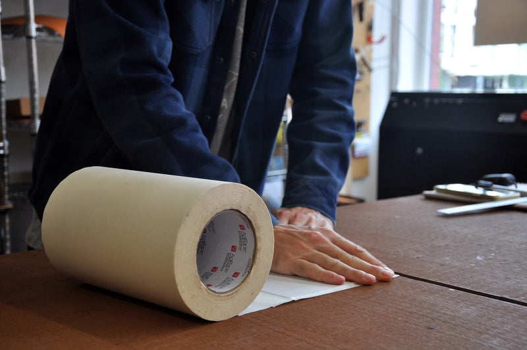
How far is the large roll of transfer tape at <161, 238> to the white paper sheet at <290, 291>?
16.6 centimeters

Which one's further back, the large roll of transfer tape at <161, 238> or the white paper sheet?
The white paper sheet

What's the depth to the cardboard tube core?
79.0 centimeters

